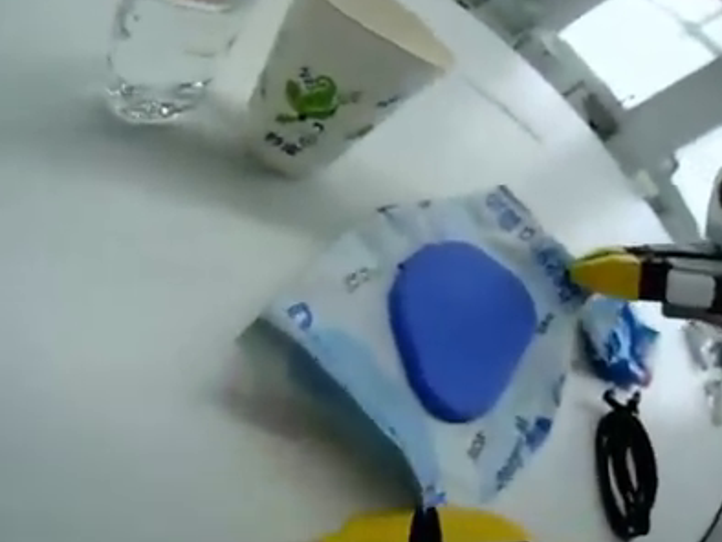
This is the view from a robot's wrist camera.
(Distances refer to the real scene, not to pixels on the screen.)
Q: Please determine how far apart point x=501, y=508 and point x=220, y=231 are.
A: The distance is about 17.0 cm.
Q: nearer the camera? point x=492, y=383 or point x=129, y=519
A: Going with point x=129, y=519.
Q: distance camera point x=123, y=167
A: About 13.0 cm.
